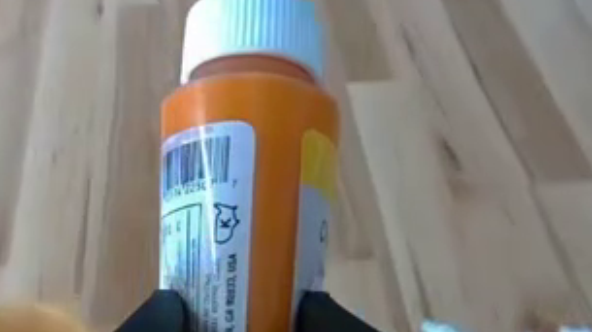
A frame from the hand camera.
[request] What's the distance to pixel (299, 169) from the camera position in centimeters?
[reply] About 10.8 centimeters.
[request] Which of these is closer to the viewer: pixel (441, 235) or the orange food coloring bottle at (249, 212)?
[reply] The orange food coloring bottle at (249, 212).
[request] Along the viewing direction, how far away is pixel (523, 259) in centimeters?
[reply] About 37.1 centimeters.
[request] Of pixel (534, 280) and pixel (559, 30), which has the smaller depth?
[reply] Pixel (534, 280).
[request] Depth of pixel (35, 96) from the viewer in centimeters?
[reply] About 44.4 centimeters.
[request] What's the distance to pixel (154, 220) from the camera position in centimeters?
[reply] About 37.6 centimeters.
